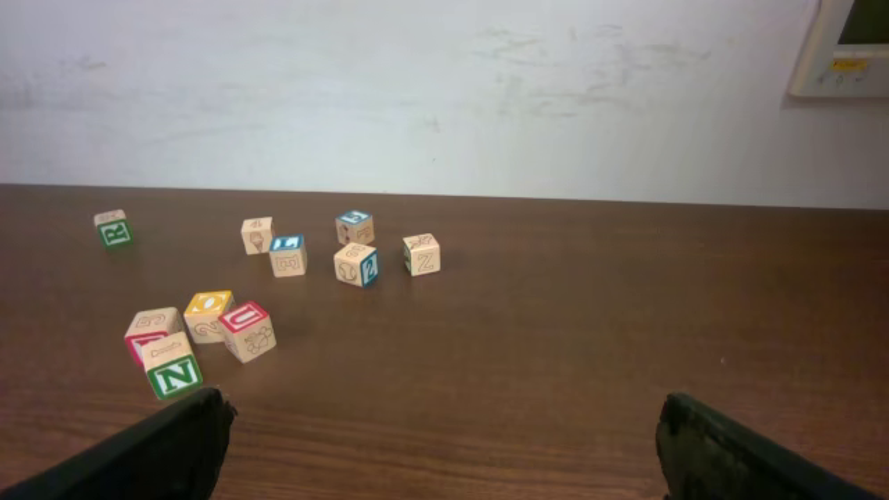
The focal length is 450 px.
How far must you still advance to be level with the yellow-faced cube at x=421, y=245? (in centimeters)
33.6 centimeters.
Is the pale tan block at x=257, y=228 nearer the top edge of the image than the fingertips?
Yes.
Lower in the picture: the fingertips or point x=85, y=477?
Point x=85, y=477.
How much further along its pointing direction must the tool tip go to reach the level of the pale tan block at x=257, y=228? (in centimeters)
37.8 centimeters.
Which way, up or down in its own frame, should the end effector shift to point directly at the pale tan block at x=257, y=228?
Down.
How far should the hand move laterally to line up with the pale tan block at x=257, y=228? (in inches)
7.9 inches to the left.
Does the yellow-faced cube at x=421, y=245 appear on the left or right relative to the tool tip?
Left.
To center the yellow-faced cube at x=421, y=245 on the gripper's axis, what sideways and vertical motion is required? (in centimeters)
2.1 centimeters to the left, 11.1 centimeters down.
